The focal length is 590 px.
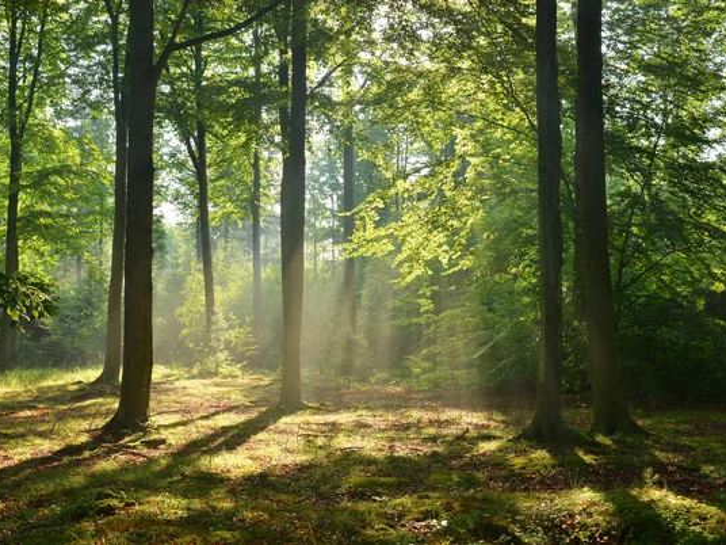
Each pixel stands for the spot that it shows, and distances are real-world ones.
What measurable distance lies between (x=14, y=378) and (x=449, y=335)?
45.3 ft

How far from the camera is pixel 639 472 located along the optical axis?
676 cm

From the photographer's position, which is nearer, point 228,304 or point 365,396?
point 365,396

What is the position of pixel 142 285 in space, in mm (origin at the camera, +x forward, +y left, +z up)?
(9772, 3636, -213)

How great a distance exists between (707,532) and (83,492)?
5576 mm

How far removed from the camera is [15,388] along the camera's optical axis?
16272 mm

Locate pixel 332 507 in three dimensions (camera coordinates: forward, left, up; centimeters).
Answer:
(544, 28, -216)

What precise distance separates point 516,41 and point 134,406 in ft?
29.7

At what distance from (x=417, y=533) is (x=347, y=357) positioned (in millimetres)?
17958

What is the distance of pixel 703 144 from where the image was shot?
38.8 feet

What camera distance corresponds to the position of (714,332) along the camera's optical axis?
1248 centimetres

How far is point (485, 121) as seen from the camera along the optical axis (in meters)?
12.3

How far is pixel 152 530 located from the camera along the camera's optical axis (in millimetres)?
4556

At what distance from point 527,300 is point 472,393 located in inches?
135

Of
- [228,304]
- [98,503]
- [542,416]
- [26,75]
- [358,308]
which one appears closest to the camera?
[98,503]

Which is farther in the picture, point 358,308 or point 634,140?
point 358,308

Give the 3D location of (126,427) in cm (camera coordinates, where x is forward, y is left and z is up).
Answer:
(968, 387, -254)

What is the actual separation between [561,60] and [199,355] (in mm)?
18420

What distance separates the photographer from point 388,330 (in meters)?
30.8

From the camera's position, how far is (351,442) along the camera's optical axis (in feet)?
30.8

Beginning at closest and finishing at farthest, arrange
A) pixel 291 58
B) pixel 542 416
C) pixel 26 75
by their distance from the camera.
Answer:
pixel 542 416 < pixel 291 58 < pixel 26 75

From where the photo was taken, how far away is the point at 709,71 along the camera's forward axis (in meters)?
12.0

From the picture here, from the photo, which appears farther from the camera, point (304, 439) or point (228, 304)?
point (228, 304)
